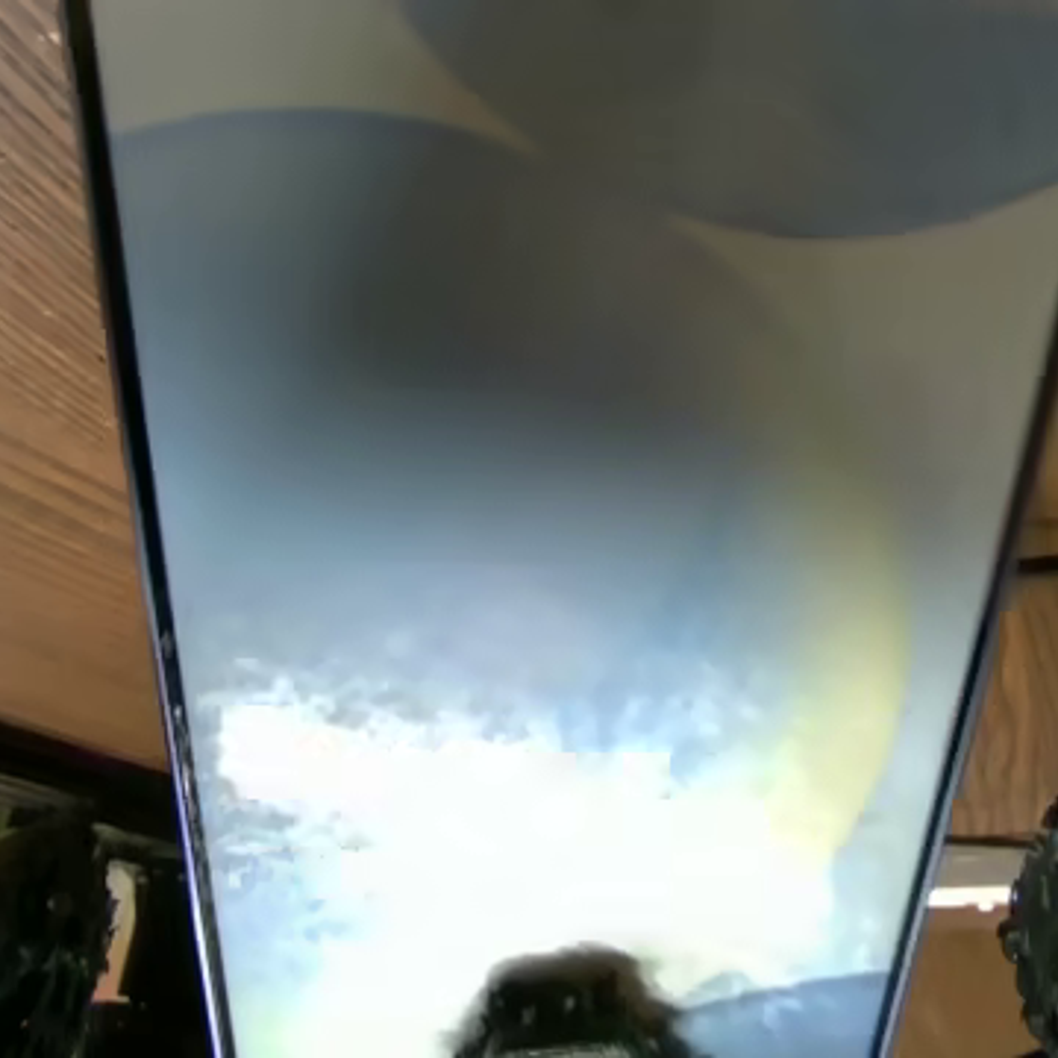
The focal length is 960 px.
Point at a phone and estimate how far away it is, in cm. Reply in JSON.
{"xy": [586, 274], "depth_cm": 6.6}
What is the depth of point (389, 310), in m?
0.066
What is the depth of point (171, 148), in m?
0.060
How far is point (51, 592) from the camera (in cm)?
25.7
